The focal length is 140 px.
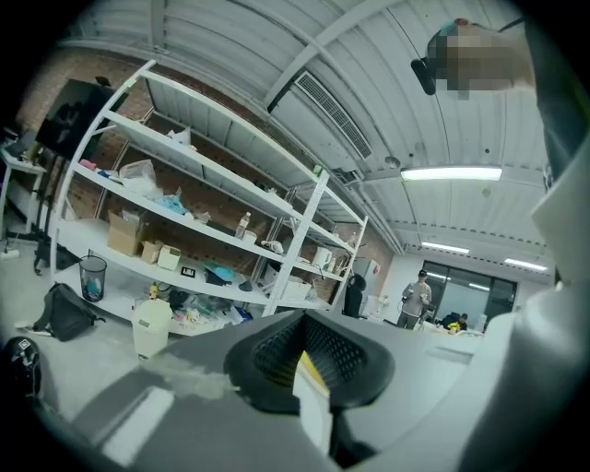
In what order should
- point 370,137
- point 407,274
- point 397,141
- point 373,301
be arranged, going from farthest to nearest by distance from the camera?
point 407,274, point 373,301, point 370,137, point 397,141

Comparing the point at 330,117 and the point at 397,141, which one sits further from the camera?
the point at 397,141

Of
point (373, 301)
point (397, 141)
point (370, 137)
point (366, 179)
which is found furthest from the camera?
point (373, 301)

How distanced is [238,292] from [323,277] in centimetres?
86.1

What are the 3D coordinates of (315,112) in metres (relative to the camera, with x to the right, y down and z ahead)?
(0.183, -1.443, 1.246)

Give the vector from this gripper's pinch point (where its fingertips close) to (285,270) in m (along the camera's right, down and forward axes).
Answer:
(-0.136, 0.229, 1.137)

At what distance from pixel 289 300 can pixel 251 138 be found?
1.579m

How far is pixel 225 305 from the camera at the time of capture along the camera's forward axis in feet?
4.386

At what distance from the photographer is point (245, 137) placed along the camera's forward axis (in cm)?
103.0

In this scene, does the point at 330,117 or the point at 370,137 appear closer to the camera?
the point at 330,117

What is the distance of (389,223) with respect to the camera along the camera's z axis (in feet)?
11.109

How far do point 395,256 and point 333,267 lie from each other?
4.253 m

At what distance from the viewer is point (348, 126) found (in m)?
1.294

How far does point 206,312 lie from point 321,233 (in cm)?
136.8

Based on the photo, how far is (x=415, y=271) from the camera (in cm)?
397.0

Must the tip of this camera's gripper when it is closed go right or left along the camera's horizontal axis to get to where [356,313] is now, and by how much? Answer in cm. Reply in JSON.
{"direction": "right", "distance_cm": 56.0}

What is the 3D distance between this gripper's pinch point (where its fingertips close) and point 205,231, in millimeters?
973

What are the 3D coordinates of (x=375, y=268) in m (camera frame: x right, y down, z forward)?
(1.449, 0.555, 2.439)

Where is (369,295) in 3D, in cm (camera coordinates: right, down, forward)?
(136.1, 109.3, 245.8)

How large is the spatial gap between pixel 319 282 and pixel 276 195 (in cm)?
183.1

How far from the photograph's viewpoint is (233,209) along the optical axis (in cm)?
148.7

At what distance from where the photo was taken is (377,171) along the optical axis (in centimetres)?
201.3

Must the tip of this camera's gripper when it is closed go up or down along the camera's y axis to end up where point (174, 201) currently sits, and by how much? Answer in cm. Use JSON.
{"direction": "up", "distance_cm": 31.0}

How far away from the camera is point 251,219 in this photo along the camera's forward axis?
162.1 cm

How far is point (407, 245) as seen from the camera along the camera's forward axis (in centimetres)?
432.0

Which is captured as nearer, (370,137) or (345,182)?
(370,137)

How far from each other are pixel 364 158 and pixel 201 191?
1.992 metres
